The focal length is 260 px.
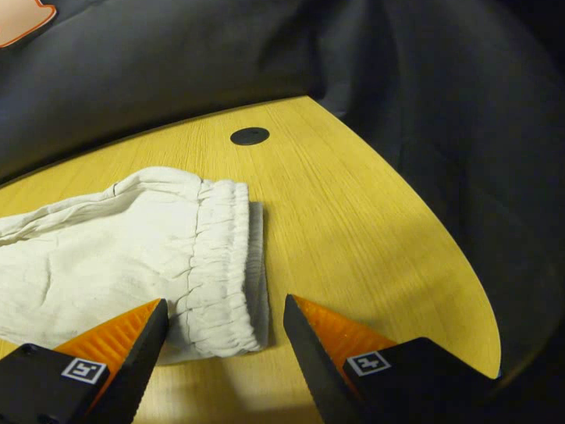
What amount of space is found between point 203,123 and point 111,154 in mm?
189

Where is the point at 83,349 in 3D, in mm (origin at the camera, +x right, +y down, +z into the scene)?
(-81, 72, 69)

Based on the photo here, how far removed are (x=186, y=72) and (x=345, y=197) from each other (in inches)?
14.07

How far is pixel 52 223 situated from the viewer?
205mm

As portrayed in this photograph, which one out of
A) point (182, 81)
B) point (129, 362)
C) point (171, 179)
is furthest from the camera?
point (182, 81)

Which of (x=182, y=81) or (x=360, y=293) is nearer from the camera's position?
(x=360, y=293)

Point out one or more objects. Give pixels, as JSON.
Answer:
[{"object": "trousers", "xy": [89, 265]}, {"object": "gathered elastic waist", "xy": [222, 265]}]

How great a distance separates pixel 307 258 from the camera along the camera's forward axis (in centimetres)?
21.1

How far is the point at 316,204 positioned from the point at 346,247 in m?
0.063

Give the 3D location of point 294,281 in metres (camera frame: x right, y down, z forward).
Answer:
(0.011, 0.062, 0.193)

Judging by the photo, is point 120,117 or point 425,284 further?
point 120,117

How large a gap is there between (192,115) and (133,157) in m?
0.152

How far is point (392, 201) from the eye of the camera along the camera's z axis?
251mm

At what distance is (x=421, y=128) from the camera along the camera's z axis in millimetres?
474

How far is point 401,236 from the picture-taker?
0.218 meters

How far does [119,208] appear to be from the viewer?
0.229 metres

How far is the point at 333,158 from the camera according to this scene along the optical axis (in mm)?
314

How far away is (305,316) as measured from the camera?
12.8 centimetres
